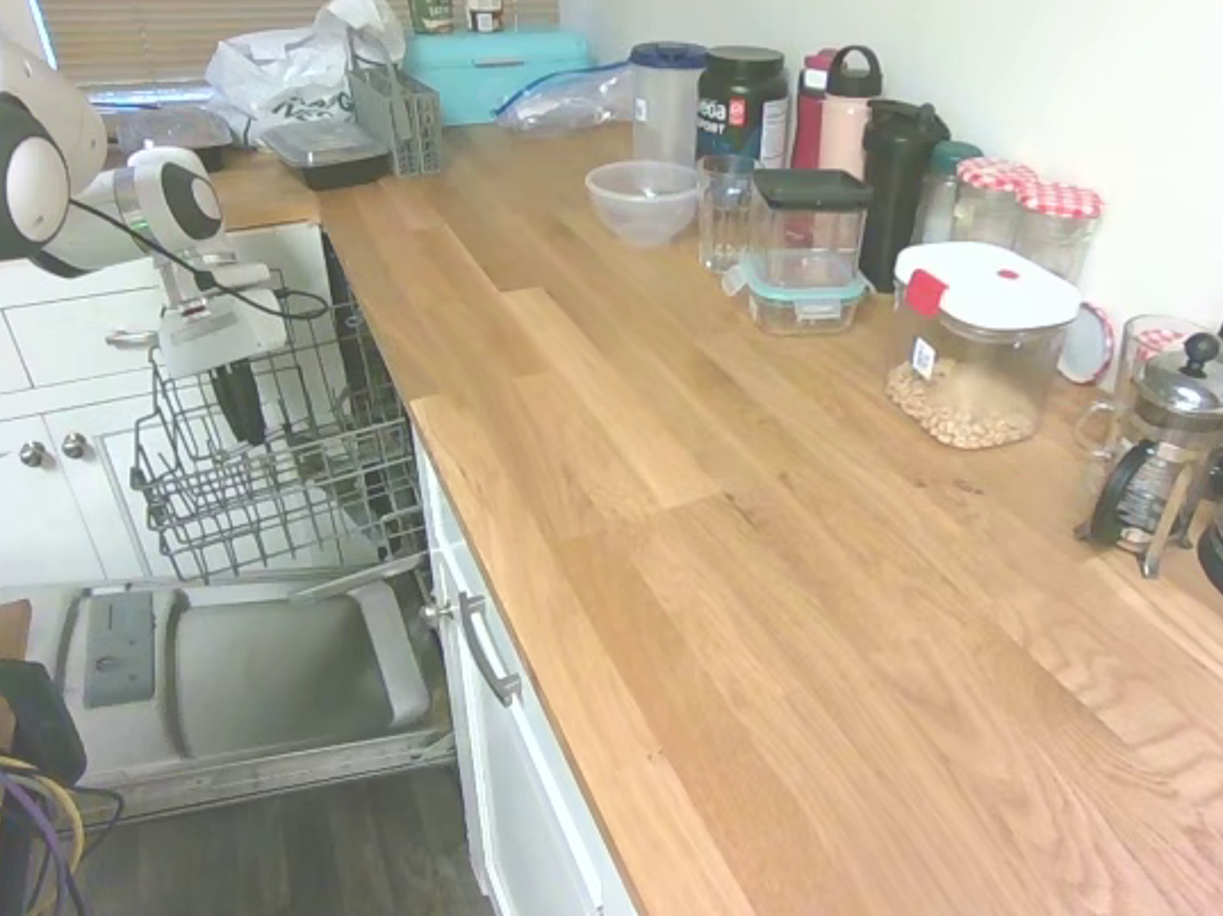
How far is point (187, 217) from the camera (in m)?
0.93
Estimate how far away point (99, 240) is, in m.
0.91
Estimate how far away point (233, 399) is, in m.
1.04
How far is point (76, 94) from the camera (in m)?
0.71
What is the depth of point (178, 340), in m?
1.07
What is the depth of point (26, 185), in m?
0.56
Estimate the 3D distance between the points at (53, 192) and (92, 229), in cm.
37.3
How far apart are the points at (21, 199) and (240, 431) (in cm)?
53.7
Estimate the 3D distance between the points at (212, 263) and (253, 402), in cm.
16.7
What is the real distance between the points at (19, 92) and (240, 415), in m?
0.48
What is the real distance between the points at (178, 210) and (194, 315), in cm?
14.5
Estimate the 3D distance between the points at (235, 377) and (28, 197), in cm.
49.8
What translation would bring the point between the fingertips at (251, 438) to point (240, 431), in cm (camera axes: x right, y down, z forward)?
-1.0, -0.9, -0.7
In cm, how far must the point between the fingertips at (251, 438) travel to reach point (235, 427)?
2.2
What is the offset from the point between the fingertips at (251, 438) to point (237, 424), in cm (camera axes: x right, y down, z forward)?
-1.2, -1.7, -0.8
